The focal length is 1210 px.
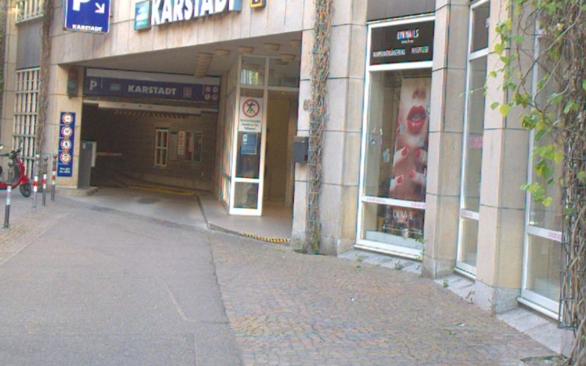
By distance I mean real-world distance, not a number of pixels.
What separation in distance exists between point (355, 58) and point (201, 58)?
24.8ft

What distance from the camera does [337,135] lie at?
17.8 meters

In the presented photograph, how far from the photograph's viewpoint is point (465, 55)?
14.8 metres

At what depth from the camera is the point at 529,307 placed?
11640mm

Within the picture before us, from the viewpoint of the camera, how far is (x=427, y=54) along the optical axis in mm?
16431

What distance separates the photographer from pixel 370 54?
17.6m

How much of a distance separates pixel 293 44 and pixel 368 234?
4221 mm

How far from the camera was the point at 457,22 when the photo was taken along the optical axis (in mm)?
14786

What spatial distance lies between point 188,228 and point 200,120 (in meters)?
14.2

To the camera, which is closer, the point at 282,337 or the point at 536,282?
the point at 282,337

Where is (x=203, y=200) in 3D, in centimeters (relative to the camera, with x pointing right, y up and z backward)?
(-216, -41, -2923)

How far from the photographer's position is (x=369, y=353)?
363 inches

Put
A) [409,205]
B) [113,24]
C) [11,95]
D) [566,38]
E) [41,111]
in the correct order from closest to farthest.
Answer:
[566,38], [409,205], [113,24], [41,111], [11,95]

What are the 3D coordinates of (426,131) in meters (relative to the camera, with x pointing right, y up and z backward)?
(1.82, 0.67, -16.55)

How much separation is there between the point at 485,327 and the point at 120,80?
2200 cm

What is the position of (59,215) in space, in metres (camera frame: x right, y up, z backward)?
(-4.77, -0.62, -24.64)

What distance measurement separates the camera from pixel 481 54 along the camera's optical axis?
14276 mm

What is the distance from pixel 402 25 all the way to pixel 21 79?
21.7 meters

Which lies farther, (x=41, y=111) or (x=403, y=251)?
(x=41, y=111)

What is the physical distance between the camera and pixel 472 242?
14.8 m

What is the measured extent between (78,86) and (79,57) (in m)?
1.68

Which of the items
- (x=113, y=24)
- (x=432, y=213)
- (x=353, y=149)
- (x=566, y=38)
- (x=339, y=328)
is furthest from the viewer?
(x=113, y=24)

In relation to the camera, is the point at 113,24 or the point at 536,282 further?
the point at 113,24
